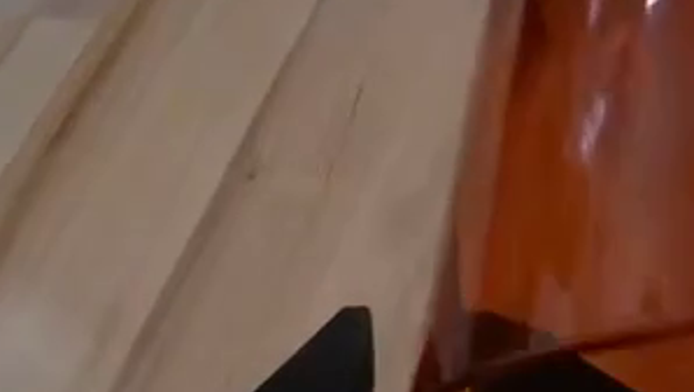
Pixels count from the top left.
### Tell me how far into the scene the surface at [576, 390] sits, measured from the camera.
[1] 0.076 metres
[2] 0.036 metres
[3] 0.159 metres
1

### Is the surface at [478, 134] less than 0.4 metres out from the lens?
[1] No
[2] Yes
2

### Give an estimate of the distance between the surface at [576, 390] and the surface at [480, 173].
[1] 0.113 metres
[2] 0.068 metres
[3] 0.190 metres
1

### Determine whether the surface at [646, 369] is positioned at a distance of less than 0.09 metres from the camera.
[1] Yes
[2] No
2

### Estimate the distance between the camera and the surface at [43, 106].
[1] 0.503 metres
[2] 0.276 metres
2

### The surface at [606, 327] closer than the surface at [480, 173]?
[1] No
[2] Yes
2

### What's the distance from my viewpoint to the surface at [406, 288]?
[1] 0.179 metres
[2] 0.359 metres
1

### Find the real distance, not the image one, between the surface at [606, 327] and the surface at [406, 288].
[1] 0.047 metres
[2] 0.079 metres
1

